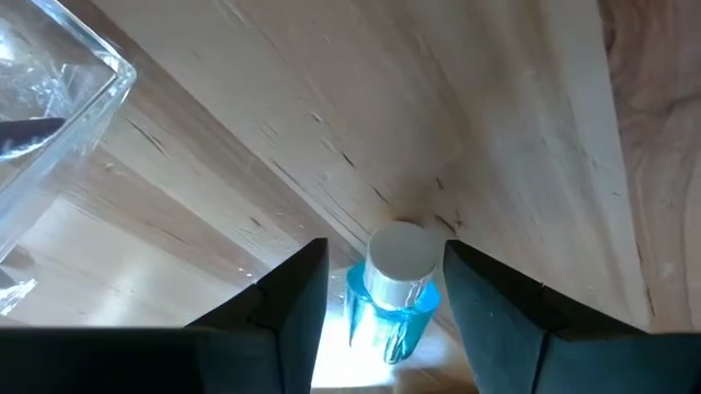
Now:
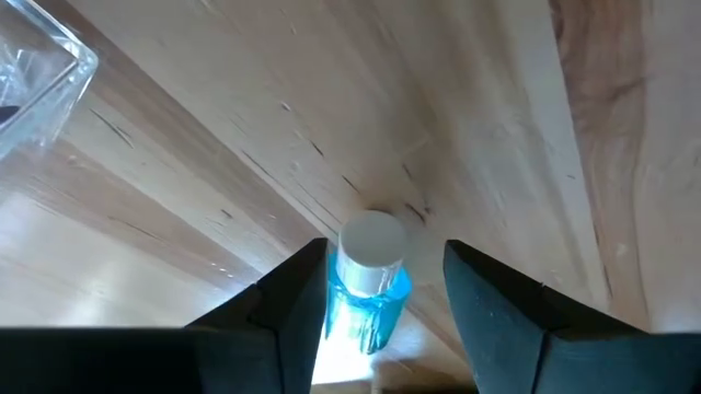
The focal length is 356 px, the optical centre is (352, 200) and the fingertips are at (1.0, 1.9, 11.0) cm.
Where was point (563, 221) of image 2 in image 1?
[604, 239]
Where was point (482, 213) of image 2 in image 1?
[517, 228]
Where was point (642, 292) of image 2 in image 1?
[688, 312]
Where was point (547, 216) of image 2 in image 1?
[586, 232]
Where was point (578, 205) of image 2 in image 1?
[622, 221]
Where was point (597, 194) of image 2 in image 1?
[642, 211]
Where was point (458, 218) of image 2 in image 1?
[491, 232]
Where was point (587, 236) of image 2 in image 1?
[629, 255]
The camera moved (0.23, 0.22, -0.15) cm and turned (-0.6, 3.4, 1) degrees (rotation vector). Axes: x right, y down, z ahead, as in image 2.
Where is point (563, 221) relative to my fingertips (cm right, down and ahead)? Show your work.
Match in image 1: (604, 239)
Lens distortion: small, but the point shifts too little to triangulate reliably
Depth by eye ≈ 10.0 cm
Right of the camera = (x - centre x) · depth / focal length = (563 - 352) · 10.0 / 356 = 5.9 cm
Down from the camera = (y - centre y) · depth / focal length = (221 - 200) · 10.0 / 356 = 0.6 cm
From the fingertips = (right, down, depth) - fingertips = (5.9, 0.6, 10.0) - (1.0, 1.9, 11.0) = (4.9, -1.3, -1.0) cm
Between the fingers? maybe
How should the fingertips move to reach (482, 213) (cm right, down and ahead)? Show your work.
Match in image 1: (517, 228)
Lens distortion: small
Without the rotation = (517, 228) rotated by (0.6, -3.4, -1) degrees = (492, 221)
Disparity in x = 492 - 482 = 10 px
Pixels from centre = 492 - 352 = 140 px
Depth = (focal length · move right - pixels from centre · move ahead) / disparity = (356 · 0.23 - 140 · (-0.15)) / 10 = (81.88 - (-21)) / 10 = 102.88 / 10 = 10.3 cm
Right of the camera = (x - centre x) · depth / focal length = (482 - 352) · 10.3 / 356 = 3.8 cm
Down from the camera = (y - centre y) · depth / focal length = (213 - 200) · 10.3 / 356 = 0.4 cm
From the fingertips = (right, down, depth) - fingertips = (3.8, 0.4, 10.3) - (1.0, 1.9, 11.0) = (2.8, -1.5, -0.7) cm
Between the fingers? maybe
